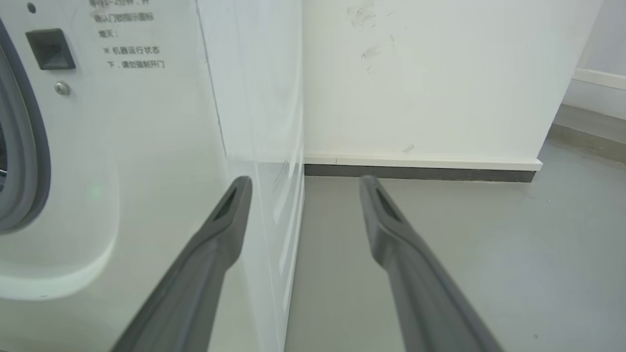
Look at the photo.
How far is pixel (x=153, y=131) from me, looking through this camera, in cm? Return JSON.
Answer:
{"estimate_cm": 15}
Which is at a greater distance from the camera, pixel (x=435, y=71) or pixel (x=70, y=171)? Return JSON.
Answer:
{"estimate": "pixel (x=435, y=71)"}
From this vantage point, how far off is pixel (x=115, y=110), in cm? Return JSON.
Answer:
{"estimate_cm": 14}
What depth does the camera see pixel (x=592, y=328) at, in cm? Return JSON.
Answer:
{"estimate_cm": 49}
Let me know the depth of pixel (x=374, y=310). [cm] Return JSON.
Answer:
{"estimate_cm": 53}
